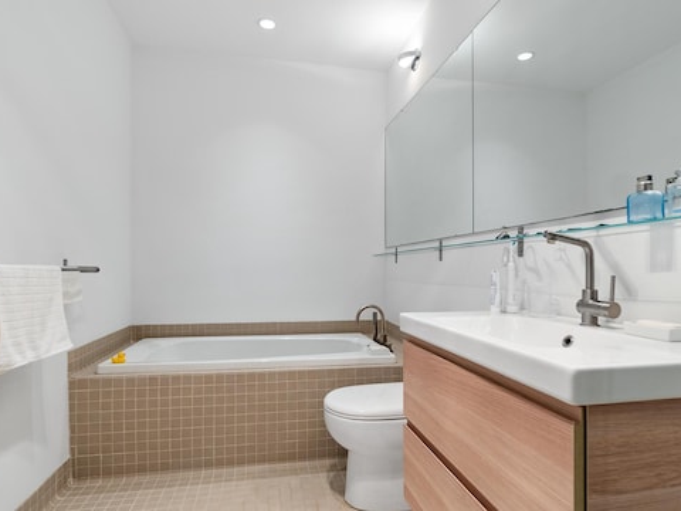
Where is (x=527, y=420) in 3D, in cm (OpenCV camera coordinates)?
(31, 28, 68)

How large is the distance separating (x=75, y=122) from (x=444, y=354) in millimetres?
2066

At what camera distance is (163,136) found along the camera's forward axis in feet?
9.31

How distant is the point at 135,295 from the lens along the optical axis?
2811mm

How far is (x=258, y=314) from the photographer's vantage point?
294 cm

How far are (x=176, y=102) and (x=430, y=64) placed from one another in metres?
1.74

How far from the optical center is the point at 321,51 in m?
2.85

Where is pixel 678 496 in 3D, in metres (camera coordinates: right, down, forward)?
(0.50, 0.35, 0.60)

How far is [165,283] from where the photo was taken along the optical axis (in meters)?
2.84

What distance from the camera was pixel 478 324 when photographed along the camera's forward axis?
1.27m

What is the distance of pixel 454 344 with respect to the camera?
91 cm

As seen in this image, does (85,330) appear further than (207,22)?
No

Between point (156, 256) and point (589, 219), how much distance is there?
258cm

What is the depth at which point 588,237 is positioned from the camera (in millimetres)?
1197

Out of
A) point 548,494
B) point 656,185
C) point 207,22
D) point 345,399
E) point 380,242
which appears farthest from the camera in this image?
point 380,242

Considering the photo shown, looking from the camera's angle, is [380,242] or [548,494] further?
[380,242]

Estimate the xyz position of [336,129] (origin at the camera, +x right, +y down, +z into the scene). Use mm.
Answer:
(-26, -940, 3063)

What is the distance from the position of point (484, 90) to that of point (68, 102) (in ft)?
6.31

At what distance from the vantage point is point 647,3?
104cm

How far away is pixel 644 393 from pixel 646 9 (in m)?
1.02

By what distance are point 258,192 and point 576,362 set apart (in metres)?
2.61

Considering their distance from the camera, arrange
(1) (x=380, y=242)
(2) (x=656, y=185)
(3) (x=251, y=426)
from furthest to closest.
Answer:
(1) (x=380, y=242), (3) (x=251, y=426), (2) (x=656, y=185)

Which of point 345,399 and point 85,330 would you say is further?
point 85,330
